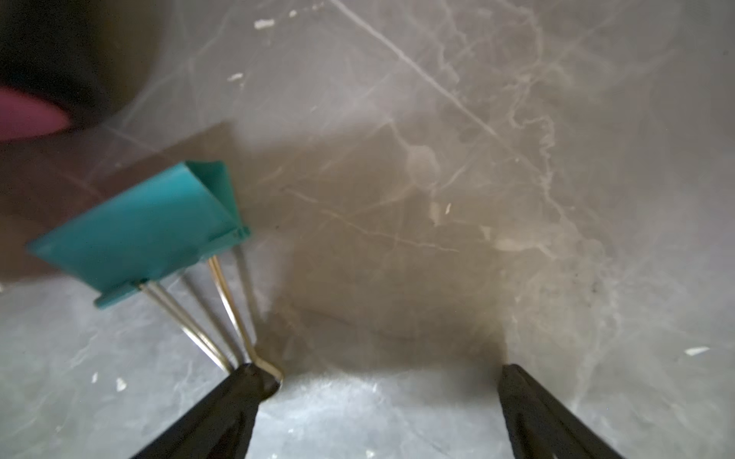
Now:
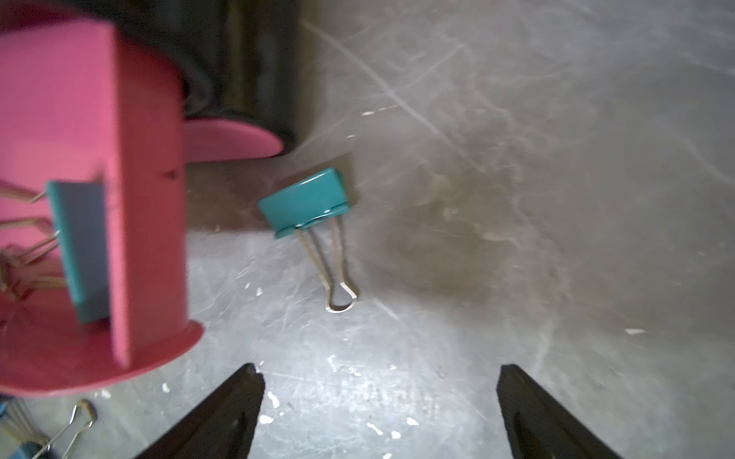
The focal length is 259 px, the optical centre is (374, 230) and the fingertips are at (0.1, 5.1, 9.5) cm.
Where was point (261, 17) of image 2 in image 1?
out of view
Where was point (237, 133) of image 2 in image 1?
out of view
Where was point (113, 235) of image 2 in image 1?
out of view
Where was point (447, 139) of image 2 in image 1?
[427, 74]
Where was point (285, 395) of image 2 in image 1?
out of view
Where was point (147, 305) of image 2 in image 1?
out of view
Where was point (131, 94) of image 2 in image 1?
out of view
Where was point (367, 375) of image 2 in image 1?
out of view
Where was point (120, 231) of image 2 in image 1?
out of view
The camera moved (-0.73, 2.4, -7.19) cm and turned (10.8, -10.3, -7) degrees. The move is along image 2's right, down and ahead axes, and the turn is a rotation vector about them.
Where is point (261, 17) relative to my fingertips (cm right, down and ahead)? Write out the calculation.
In image 1: out of view, so can't triangulate
Depth ≈ 12.2 cm
Right of the camera ≈ -5.4 cm
Down from the camera ≈ -9.4 cm
Offset = (right, down, depth) - fingertips = (-5.4, -9.4, 12.2) - (0.1, 5.1, 9.5) = (-5.5, -14.5, 2.7) cm
Between the fingers? no
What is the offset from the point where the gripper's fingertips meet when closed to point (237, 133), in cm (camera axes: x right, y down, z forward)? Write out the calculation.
In image 1: out of view, so can't triangulate
Depth ≈ 13.0 cm
Right of the camera ≈ -7.0 cm
Down from the camera ≈ -4.6 cm
Offset = (right, down, depth) - fingertips = (-7.0, -4.6, 13.0) - (0.1, 5.1, 9.5) = (-7.1, -9.7, 3.5) cm
Between the fingers? no
